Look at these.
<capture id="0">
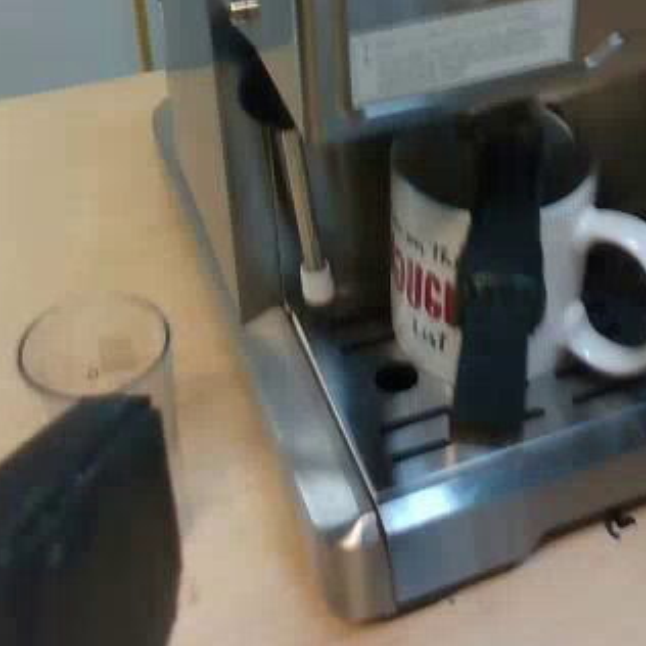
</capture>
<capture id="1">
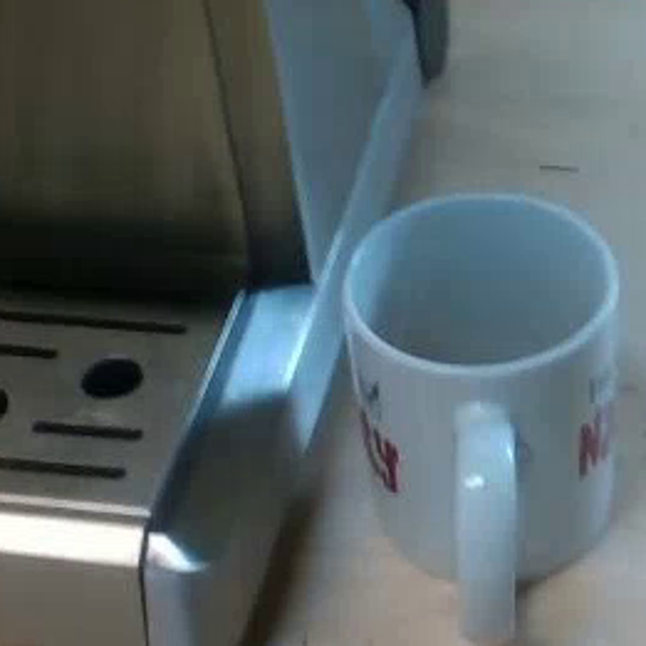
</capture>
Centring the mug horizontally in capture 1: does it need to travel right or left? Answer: left
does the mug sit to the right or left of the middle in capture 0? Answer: right
